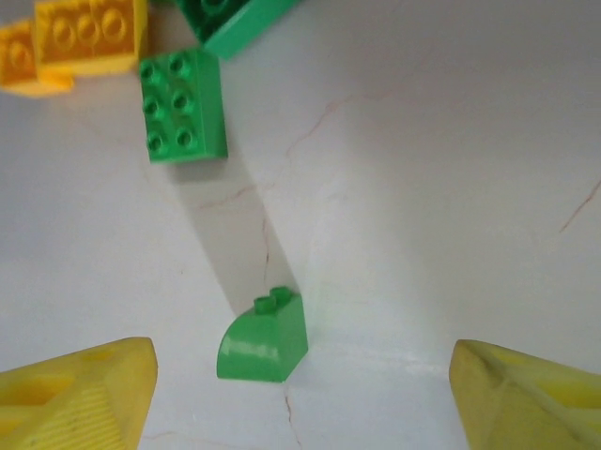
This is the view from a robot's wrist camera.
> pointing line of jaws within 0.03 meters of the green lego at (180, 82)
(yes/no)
No.
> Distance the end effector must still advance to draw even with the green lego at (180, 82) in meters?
0.105 meters.
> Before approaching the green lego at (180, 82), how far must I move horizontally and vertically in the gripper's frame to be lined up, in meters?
Left: 0.055 meters, then up: 0.056 meters.
